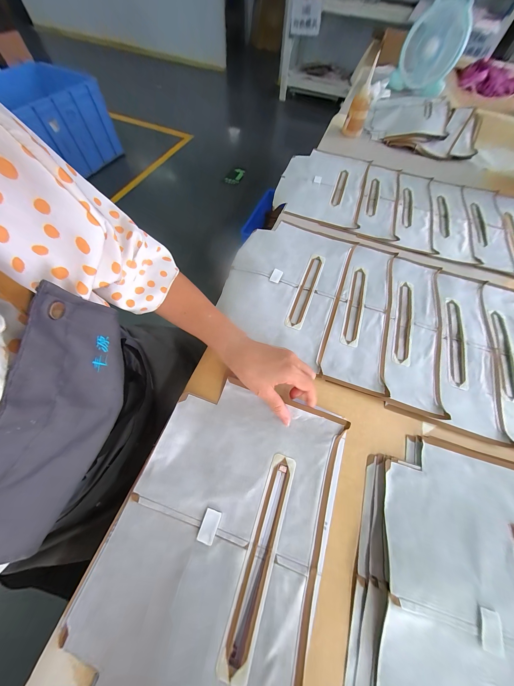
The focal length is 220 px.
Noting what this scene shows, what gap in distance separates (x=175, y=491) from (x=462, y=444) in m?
0.42

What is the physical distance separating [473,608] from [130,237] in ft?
1.86

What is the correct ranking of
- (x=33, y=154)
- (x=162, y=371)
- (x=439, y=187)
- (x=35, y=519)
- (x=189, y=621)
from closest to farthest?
(x=33, y=154), (x=35, y=519), (x=189, y=621), (x=162, y=371), (x=439, y=187)

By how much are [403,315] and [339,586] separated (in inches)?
16.47

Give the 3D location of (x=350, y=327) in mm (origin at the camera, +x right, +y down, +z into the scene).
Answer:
(174, -29, 402)

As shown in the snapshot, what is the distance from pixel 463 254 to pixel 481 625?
0.62 meters

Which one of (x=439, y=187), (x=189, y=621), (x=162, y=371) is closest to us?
(x=189, y=621)

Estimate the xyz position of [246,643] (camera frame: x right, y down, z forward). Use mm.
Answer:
(-11, 306, 220)

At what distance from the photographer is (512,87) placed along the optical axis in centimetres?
96.1

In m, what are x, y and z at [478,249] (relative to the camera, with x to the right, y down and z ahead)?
(0.527, -0.223, 0.514)

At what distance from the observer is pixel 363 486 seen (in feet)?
0.97

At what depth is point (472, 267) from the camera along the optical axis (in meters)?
0.49

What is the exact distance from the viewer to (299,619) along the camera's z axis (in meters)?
0.23

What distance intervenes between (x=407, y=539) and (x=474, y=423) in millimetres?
210

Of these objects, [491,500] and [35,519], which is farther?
[491,500]

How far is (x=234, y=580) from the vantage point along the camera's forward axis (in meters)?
0.24

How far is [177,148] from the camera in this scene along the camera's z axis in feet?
6.56

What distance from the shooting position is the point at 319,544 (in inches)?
10.35

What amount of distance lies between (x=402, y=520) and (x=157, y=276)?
0.45 metres

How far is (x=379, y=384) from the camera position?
13.99 inches

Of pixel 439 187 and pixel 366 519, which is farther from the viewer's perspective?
pixel 439 187

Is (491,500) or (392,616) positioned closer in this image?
(392,616)

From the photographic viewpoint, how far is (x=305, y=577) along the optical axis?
246 mm
